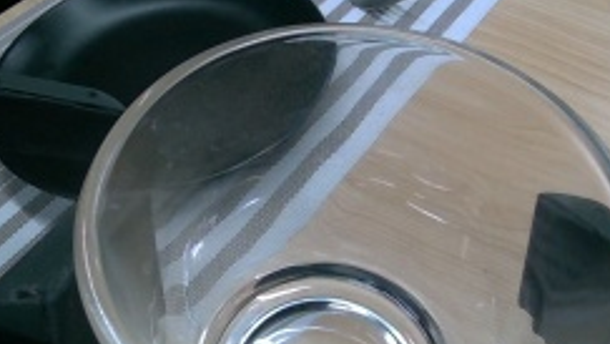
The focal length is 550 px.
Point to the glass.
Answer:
[352, 267]

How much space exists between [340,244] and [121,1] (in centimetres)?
32.8

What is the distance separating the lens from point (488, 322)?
0.11 m

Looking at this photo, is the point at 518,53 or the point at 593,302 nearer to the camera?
the point at 593,302

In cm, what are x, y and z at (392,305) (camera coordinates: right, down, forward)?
(2.1, 3.3, 13.3)

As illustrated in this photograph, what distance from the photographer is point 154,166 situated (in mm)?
89

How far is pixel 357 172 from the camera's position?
0.395 ft

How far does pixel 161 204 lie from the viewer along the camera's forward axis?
0.309 ft

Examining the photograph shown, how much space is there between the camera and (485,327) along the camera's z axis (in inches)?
4.25

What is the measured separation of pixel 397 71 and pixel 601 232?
44 mm

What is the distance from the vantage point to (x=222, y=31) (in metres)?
0.38

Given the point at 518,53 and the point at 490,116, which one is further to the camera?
the point at 518,53

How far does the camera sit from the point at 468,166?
0.335 feet

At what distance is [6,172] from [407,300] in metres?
0.28

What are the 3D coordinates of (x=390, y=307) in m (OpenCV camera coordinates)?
(0.021, 0.033, 0.133)

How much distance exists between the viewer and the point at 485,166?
0.10 metres

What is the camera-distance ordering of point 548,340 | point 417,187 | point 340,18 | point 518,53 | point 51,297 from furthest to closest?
point 340,18
point 518,53
point 417,187
point 548,340
point 51,297
